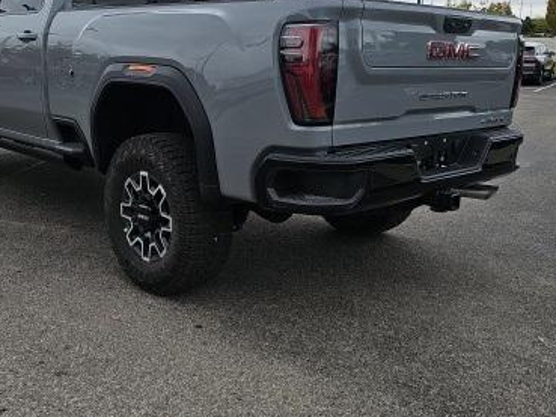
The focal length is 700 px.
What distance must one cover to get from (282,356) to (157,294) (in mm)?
907

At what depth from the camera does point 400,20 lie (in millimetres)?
3086

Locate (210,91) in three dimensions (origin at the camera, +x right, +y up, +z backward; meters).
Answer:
(-0.31, 0.54, -3.16)

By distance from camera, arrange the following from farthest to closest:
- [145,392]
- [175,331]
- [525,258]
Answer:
[525,258] > [175,331] > [145,392]

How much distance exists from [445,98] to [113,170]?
181 cm

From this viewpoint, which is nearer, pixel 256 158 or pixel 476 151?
pixel 256 158

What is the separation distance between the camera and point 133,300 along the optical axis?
12.2 feet

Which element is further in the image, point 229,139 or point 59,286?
point 59,286

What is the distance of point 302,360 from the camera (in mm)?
3119

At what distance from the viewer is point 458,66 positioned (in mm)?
3512

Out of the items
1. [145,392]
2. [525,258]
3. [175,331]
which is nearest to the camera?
[145,392]

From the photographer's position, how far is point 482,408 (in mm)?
2748

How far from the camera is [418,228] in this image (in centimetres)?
525

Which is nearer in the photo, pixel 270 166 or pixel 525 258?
pixel 270 166

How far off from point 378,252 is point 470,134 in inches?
47.5

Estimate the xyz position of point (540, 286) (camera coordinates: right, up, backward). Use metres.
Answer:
(1.55, -0.46, -4.11)

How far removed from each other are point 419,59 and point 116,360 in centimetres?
193

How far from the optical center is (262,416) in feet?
8.77

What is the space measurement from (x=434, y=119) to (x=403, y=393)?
1355 millimetres

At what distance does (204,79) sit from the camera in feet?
10.4

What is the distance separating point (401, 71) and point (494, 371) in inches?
54.6

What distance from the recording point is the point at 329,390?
9.40ft

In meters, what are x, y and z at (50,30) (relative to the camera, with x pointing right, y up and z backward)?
(-1.37, 1.07, -4.18)
